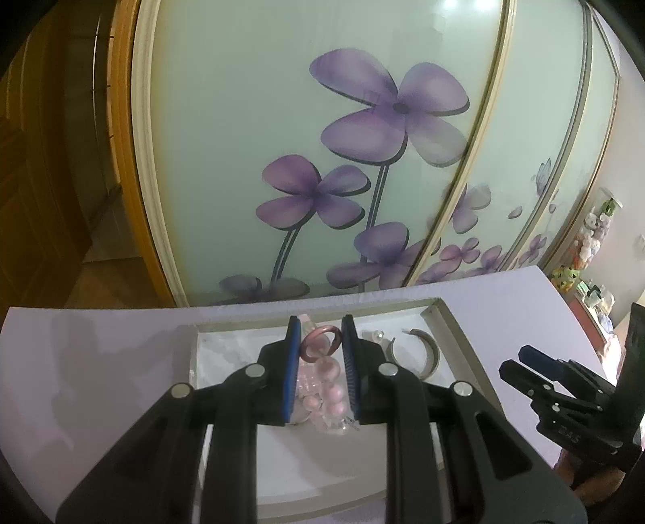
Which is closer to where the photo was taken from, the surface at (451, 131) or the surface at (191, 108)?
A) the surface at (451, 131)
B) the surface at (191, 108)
B
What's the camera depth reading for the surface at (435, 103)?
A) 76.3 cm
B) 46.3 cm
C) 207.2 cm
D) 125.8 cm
B
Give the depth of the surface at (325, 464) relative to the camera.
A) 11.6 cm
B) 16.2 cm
B
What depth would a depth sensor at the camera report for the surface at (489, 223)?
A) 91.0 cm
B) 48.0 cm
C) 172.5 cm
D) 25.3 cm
A
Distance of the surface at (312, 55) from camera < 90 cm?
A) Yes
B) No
A
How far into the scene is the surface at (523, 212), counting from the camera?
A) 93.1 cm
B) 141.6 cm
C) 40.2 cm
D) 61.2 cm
A
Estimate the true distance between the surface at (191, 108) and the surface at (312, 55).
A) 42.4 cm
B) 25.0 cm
B
